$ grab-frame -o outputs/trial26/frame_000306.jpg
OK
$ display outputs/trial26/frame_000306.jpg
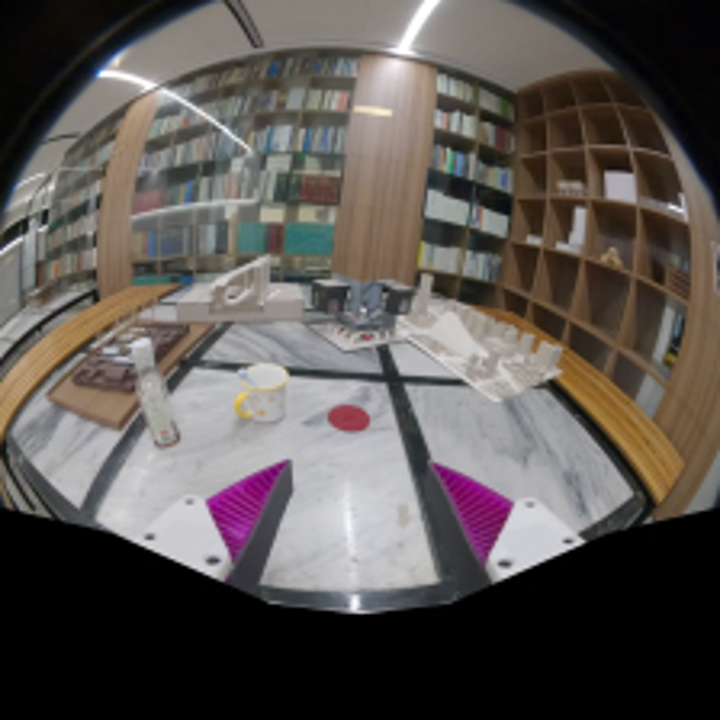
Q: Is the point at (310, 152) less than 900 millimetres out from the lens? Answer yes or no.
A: No
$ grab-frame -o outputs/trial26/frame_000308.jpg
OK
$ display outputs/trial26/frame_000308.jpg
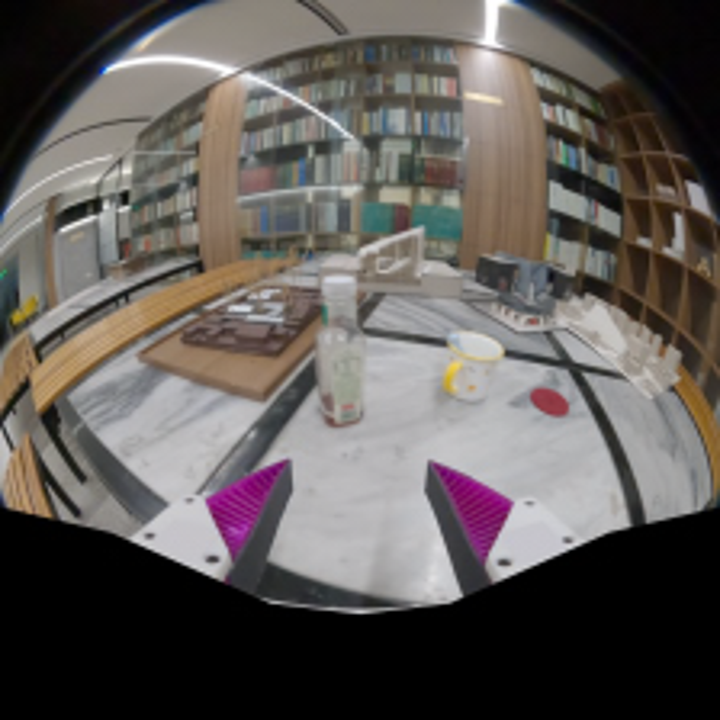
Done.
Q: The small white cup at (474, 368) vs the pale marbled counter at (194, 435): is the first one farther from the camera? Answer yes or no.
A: Yes
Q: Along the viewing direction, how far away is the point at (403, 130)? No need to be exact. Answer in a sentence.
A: Looking through the camera, the point at (403, 130) is about 1789 millimetres away.
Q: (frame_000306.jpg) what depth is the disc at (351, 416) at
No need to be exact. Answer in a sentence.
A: The distance from the camera to the disc at (351, 416) is 603 millimetres.
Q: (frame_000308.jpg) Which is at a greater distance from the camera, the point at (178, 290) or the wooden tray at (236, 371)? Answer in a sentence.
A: Depth comparison of the point at (178, 290) and the wooden tray at (236, 371): the farther is the point at (178, 290).
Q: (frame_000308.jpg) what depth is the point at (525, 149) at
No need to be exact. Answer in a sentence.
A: By my estimate, the point at (525, 149) is 1535 millimetres from the camera.
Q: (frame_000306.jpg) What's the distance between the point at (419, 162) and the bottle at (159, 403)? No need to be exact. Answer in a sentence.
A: The distance separating the point at (419, 162) and the bottle at (159, 403) is roughly 2623 millimetres.
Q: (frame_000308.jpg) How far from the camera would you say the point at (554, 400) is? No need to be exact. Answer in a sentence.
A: The image puts the point at (554, 400) at a depth of 446 millimetres.
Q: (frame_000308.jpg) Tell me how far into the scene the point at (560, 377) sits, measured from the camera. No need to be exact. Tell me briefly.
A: The point at (560, 377) is at a depth of 520 millimetres.
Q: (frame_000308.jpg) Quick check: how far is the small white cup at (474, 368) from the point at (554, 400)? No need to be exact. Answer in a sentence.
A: The 3D distance between the small white cup at (474, 368) and the point at (554, 400) comes to 211 millimetres.
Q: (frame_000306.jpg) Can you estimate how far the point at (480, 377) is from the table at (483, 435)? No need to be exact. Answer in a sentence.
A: In the real scene, the table at (483, 435) and the point at (480, 377) are separated by 289 millimetres, point to point.
